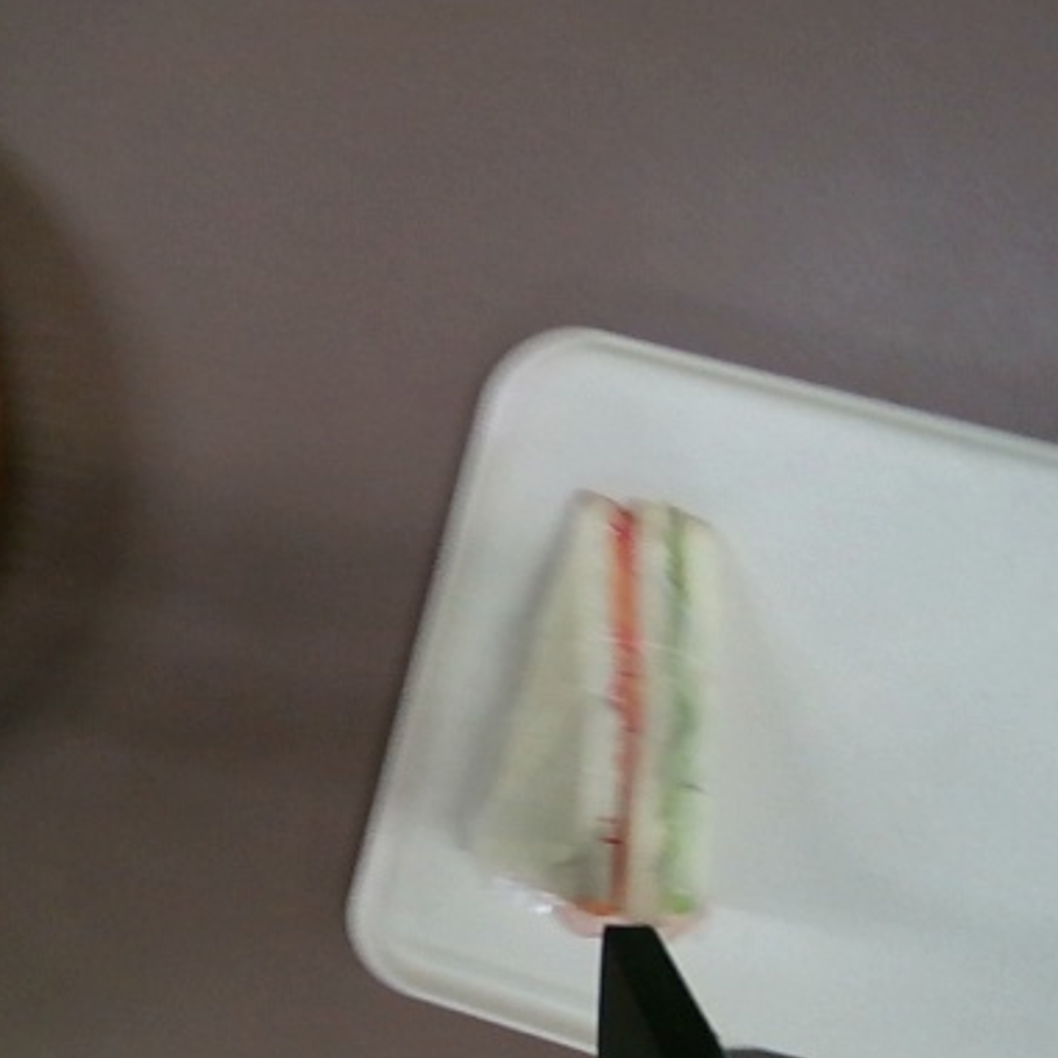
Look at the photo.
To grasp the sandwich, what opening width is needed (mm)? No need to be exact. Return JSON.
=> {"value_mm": 73}
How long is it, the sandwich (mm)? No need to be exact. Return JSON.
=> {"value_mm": 161}
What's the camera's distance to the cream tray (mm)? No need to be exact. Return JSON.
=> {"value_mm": 376}
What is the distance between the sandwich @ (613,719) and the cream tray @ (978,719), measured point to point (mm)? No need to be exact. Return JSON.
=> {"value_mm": 125}
